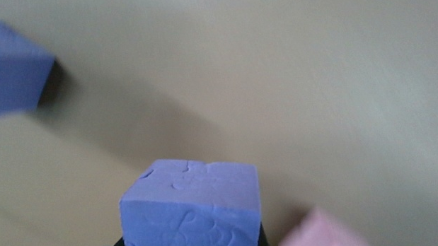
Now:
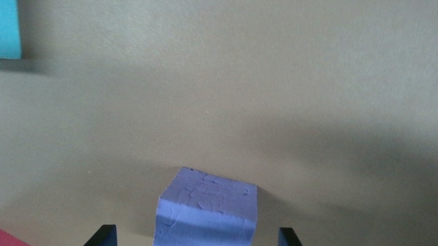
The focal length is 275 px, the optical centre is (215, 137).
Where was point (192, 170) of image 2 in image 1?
[4, 21]
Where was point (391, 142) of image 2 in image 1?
[160, 47]
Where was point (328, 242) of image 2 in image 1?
[102, 120]
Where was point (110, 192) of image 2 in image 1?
out of view
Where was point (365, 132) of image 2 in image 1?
[142, 32]
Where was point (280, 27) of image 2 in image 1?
out of view
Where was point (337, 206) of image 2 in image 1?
[112, 91]
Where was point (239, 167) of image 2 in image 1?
[43, 32]
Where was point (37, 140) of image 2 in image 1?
out of view
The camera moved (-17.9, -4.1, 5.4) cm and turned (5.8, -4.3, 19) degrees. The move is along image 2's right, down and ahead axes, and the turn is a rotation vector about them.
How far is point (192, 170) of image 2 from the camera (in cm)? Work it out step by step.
Match in image 1: (4, 21)
Lens distortion: small
Without the rotation = (4, 21) rotated by (-5.8, 4.3, -19) degrees = (20, 122)
Parallax in x = 20 − 192 = -172 px
Pixels from centre = 20 − 215 = -195 px
Depth = (focal length × move right − pixels from centre × move ahead) / parallax = (275 × (-17.9) − (-195) × 5.4) / (-172) = (-4922.5 − (-1053)) / (-172) = -3869.5 / (-172) = 22.5 cm
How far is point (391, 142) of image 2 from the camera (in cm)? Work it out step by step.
Match in image 1: (160, 47)
Lens distortion: small
Without the rotation = (160, 47) rotated by (-5.8, 4.3, -19) degrees = (161, 96)
Parallax in x = 161 − 391 = -230 px
Pixels from centre = 161 − 215 = -54 px
Depth = (focal length × move right − pixels from centre × move ahead) / parallax = (275 × (-17.9) − (-54) × 5.4) / (-230) = (-4922.5 − (-291.6)) / (-230) = -4630.9 / (-230) = 20.1 cm
